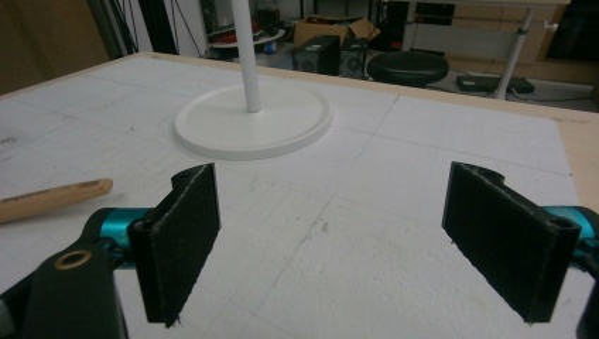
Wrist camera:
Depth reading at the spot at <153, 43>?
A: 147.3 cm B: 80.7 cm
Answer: A
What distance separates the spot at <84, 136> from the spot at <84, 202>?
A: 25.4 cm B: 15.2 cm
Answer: B
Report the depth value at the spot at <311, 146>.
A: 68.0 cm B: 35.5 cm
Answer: B
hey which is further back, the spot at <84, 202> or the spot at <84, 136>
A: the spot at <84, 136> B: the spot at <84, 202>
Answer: A
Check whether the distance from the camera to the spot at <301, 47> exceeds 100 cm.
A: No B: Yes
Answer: B
